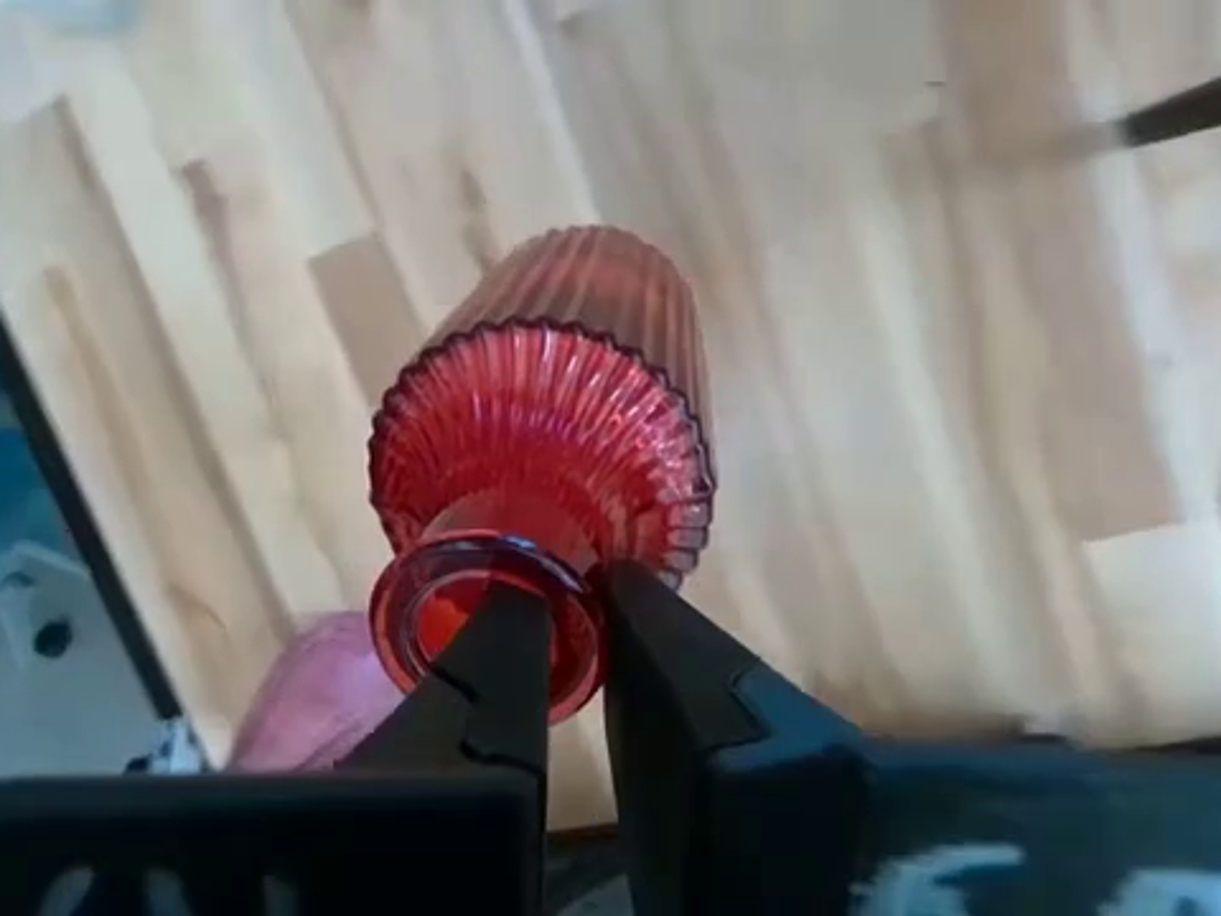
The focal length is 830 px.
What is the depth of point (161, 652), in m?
0.465
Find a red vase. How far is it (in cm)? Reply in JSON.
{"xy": [540, 471], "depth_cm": 11.8}
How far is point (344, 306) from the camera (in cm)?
37.8
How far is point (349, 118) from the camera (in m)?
0.356
